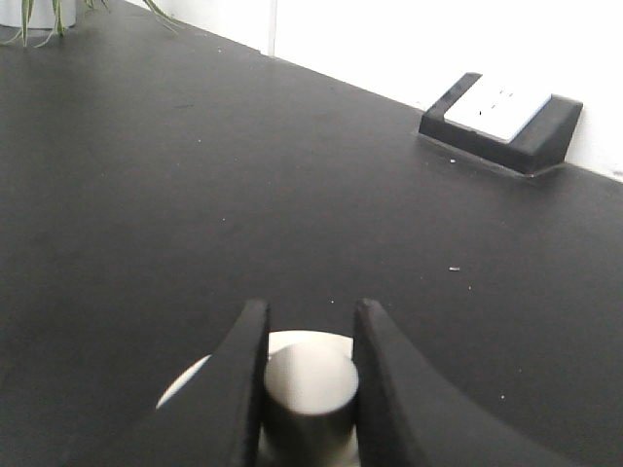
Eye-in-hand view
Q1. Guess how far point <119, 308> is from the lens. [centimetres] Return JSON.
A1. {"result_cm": 27.3}

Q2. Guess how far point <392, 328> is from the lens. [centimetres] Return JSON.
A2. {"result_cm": 10.4}

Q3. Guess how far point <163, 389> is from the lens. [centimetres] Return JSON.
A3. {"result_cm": 22.9}

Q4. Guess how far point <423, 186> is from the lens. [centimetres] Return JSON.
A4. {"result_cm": 46.5}

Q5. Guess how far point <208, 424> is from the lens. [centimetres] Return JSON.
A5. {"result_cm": 7.6}

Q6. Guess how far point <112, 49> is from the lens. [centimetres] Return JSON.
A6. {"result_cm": 83.2}

